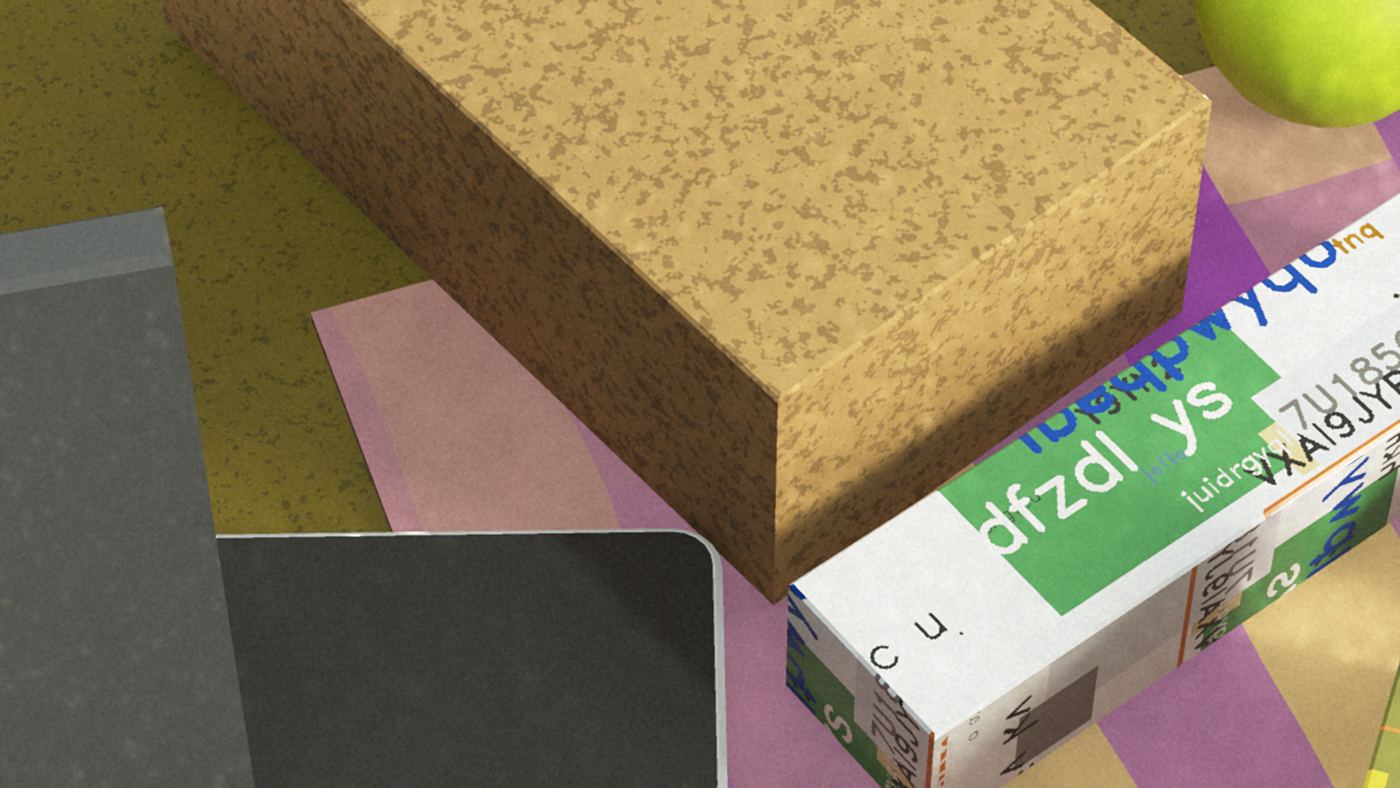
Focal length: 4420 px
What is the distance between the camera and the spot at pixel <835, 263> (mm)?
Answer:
Along the camera's viewing axis, the spot at pixel <835, 263> is 901 millimetres out.
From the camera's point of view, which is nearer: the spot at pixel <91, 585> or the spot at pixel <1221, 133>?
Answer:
Of the spot at pixel <91, 585> and the spot at pixel <1221, 133>, the lower depth value goes to the spot at pixel <91, 585>.
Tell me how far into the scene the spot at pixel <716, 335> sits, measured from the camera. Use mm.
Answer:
As far as I can tell, the spot at pixel <716, 335> is 890 millimetres from the camera.
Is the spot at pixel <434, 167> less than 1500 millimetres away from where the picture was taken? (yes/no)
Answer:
yes
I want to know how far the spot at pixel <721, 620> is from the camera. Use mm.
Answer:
The estimated depth of the spot at pixel <721, 620> from the camera is 929 millimetres.
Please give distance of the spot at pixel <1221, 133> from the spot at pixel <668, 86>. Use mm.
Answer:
Taking depth into account, the spot at pixel <1221, 133> and the spot at pixel <668, 86> are 155 millimetres apart.
